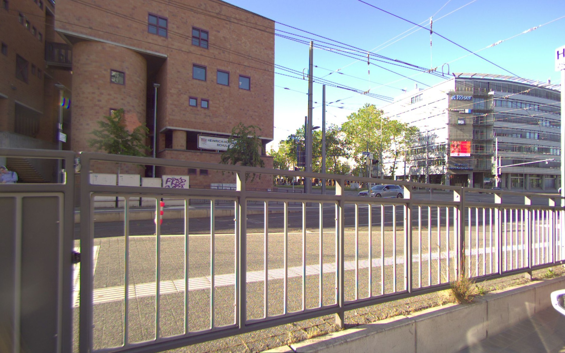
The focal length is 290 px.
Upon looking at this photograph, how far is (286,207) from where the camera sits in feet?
45.5

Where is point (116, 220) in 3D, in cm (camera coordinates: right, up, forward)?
(-561, -133, 969)

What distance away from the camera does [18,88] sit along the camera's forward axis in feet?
90.0

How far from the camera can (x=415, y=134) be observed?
6365 cm

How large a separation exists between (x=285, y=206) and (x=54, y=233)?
926 centimetres

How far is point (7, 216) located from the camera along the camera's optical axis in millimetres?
8376

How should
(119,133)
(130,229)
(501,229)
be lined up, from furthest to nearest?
1. (119,133)
2. (130,229)
3. (501,229)

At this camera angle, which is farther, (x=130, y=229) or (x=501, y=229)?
(x=130, y=229)

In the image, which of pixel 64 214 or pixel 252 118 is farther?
pixel 252 118

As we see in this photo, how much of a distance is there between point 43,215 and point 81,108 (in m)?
20.3

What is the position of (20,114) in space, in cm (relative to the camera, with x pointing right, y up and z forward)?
(-2735, 638, 3003)

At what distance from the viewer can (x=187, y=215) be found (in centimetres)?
1100

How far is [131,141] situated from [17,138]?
432 inches

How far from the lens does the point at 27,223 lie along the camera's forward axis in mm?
8578

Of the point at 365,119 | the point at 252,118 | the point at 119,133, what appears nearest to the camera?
the point at 119,133

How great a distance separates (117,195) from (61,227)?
3.68 meters

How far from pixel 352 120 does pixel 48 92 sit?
59.2 meters

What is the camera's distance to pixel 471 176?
70172 millimetres

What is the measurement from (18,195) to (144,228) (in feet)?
21.1

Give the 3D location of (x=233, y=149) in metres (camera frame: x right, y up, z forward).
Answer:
(-4.67, 2.54, 26.59)

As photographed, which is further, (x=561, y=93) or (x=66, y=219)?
(x=66, y=219)

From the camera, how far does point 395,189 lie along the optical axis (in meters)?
26.2

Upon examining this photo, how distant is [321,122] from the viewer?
3080 centimetres
